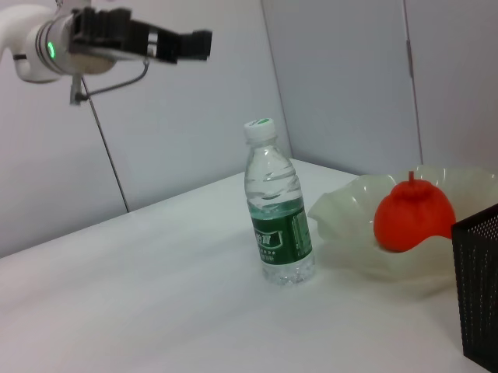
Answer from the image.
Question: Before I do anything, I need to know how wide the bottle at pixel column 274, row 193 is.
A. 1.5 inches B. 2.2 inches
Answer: B. 2.2 inches

